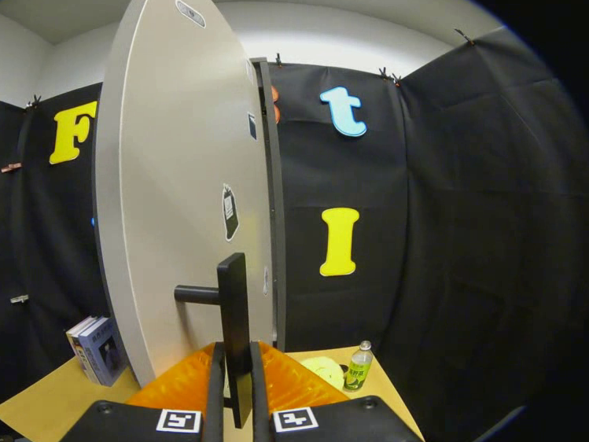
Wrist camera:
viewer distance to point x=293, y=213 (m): 1.031
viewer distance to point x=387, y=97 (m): 1.121
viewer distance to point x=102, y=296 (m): 0.797
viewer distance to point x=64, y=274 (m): 0.744
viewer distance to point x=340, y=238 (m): 1.075
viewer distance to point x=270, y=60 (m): 1.022
